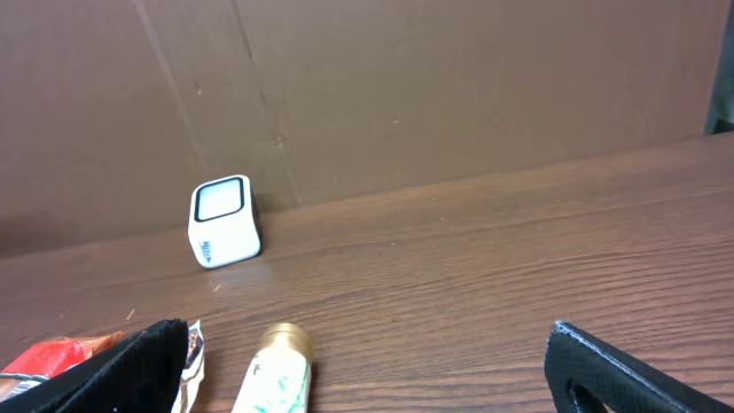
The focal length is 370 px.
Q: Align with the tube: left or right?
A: Left.
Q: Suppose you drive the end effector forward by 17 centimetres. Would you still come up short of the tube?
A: No.
